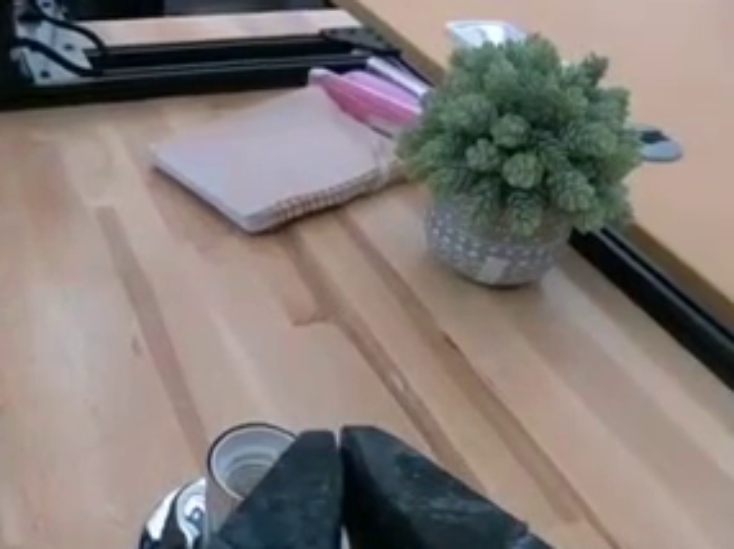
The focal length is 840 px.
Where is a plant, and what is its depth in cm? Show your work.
Position in the image: (524, 134)
Edge pixels: (401, 158), (632, 120)
Size in the image = √((632 − 401)² + (158 − 120)²) = 234 px
Real size ≈ 13.7 cm
Distance from the camera = focal length × real size ÷ size in the image = 840 × 13.7 ÷ 234 = 49.2 cm
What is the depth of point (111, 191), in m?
0.601
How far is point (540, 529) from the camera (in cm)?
40.0
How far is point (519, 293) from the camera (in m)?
0.550
